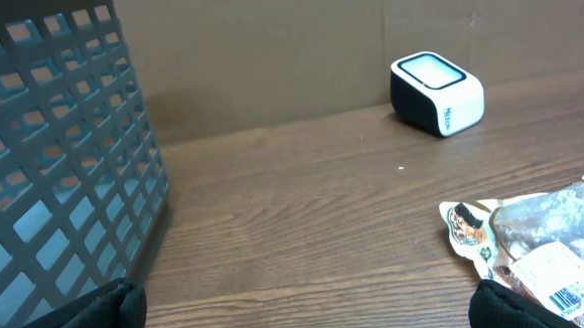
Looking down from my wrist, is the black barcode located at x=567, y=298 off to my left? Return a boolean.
false
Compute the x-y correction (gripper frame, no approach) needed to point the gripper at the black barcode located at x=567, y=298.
right: 17.9 centimeters, then down: 9.0 centimeters
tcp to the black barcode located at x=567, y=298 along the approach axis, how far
8.7 centimeters
